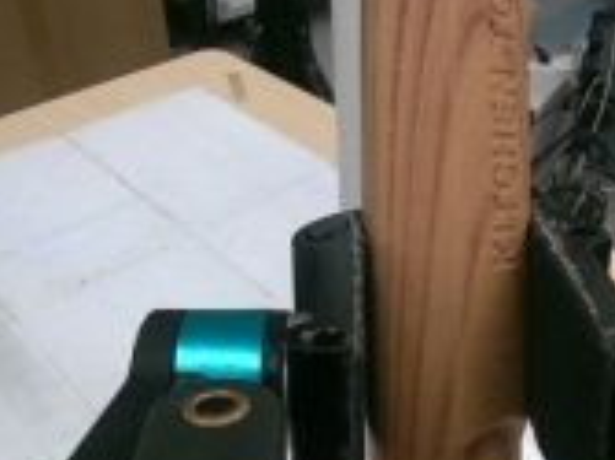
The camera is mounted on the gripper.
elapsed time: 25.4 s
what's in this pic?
A black gripper with a teal metallic part is holding a wood-look handle with raised lettering, above a table covered with white paper.
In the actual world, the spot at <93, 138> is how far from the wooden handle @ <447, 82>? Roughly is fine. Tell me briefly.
As the crow flies, the spot at <93, 138> to the wooden handle @ <447, 82> is 61 cm.
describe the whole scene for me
Black gripper jaws hold an upright wood-grain handle with raised lettering that starts with KITCHEN. Behind it is a light wood table with creased white sheets on top. The background has a brown surface at top left and a dark, blurry jumble that looks like cables on the right.
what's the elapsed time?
Elapsed time is 25.4 s.
